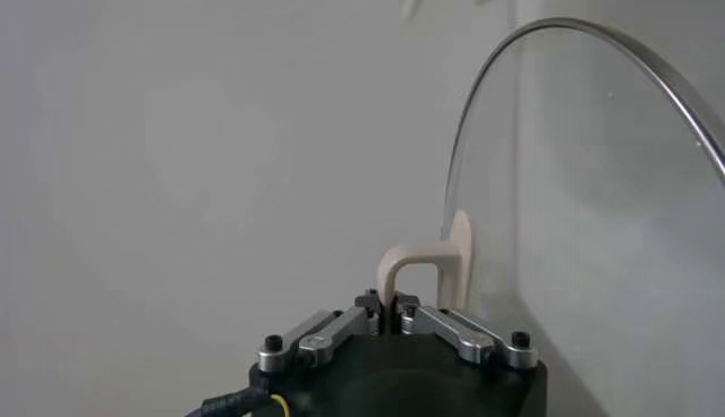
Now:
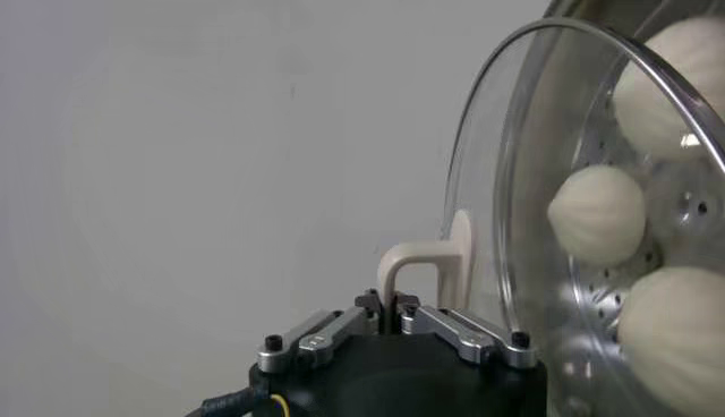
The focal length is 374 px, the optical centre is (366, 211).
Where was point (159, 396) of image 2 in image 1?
[131, 195]
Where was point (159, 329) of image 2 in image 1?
[114, 133]
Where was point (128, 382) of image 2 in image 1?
[102, 187]
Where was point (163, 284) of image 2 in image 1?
[107, 89]
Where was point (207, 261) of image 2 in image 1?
[140, 58]
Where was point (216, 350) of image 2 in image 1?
[170, 145]
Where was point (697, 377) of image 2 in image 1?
out of view
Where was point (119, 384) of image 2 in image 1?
[95, 190]
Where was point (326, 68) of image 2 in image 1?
out of view
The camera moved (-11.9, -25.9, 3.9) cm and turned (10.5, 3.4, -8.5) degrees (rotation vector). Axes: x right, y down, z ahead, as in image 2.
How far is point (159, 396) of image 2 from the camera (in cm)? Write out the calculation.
In image 1: (131, 195)
Lens distortion: small
Without the rotation = (131, 195) rotated by (-10.5, -3.4, 8.5) degrees = (99, 226)
Shift in y = 226 - 396 = -170 px
Pixels from centre = 226 - 211 = 15 px
Depth = (focal length × move down - pixels from centre × move ahead) / shift = (374 × (-25.9) - 15 × 3.9) / (-170) = (-9686.6 - 58.5) / (-170) = -9745.1 / (-170) = 57.3 cm
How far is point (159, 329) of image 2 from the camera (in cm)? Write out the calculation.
In image 1: (114, 133)
Lens distortion: small
Without the rotation = (114, 133) rotated by (-10.5, -3.4, 8.5) degrees = (98, 163)
Shift in y = 163 - 329 = -166 px
Pixels from centre = 163 - 211 = -48 px
Depth = (focal length × move down - pixels from centre × move ahead) / shift = (374 × (-25.9) - (-48) × 3.9) / (-166) = (-9686.6 - (-187.2)) / (-166) = -9499.4 / (-166) = 57.2 cm
